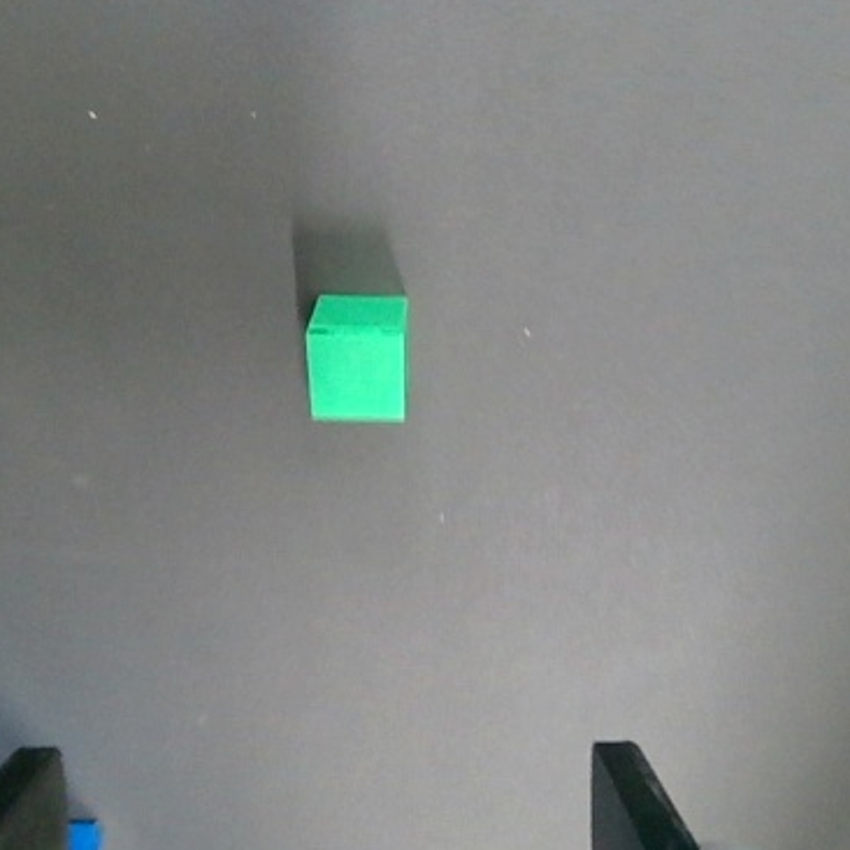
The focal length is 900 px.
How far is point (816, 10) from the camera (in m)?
0.28
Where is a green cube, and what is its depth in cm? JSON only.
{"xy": [358, 330], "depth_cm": 32.1}
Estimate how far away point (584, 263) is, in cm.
33.5
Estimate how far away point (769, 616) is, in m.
0.42
